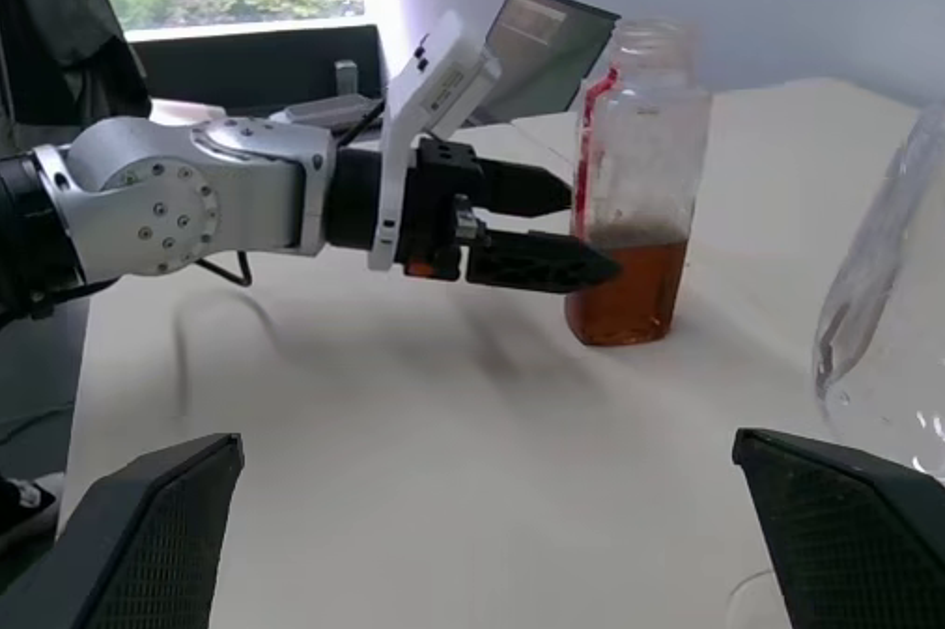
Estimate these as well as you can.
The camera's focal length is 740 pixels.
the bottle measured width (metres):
0.060
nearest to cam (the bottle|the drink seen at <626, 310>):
bottle
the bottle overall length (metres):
0.166
